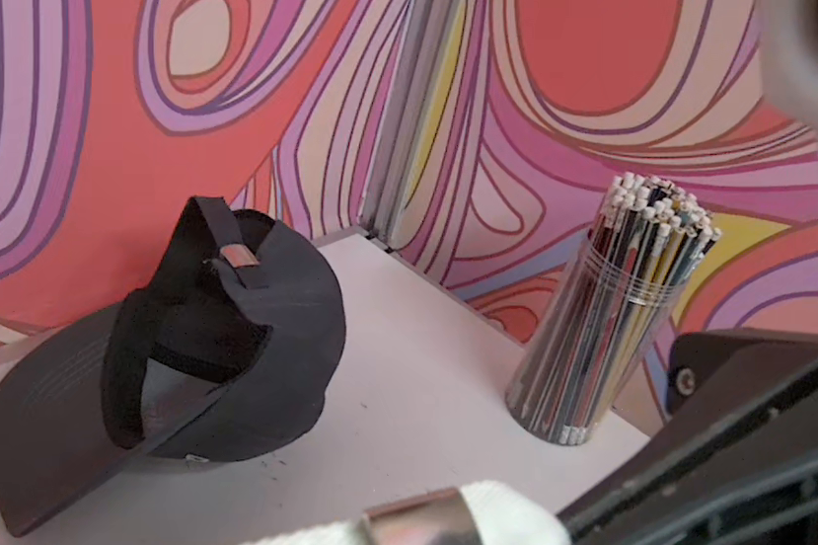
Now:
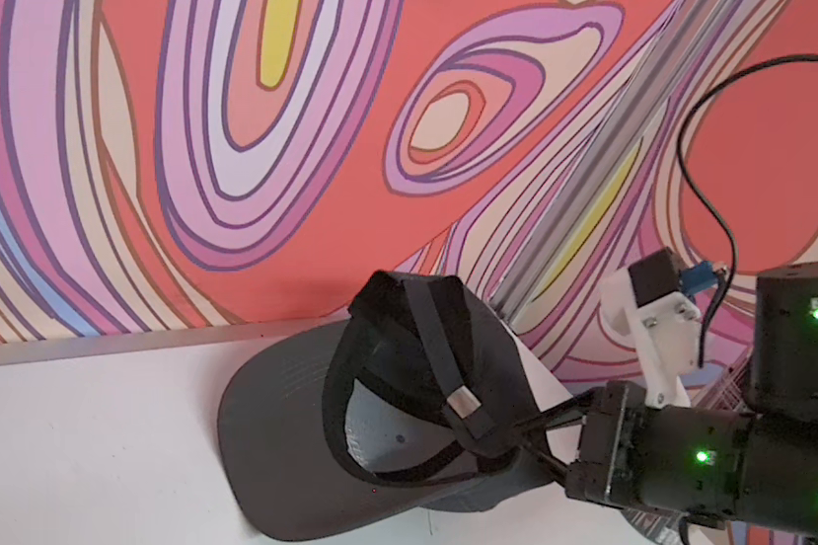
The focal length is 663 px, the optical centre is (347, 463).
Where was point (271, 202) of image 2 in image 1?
[14, 189]
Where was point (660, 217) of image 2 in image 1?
[506, 74]
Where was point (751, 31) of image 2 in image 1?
out of view
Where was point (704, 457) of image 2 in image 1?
moved
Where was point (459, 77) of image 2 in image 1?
out of view
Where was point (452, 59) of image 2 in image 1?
out of view
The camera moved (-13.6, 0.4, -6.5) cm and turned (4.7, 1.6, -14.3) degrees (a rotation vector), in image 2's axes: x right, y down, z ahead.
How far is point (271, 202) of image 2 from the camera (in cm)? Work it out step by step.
In image 1: (14, 189)
Lens distortion: small, but non-square pixels can throw off triangulation
Depth by eye ≈ 53.3 cm
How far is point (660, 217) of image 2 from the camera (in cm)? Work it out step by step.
In image 1: (506, 74)
Lens distortion: small, but non-square pixels can throw off triangulation
Depth by eye ≈ 73.9 cm
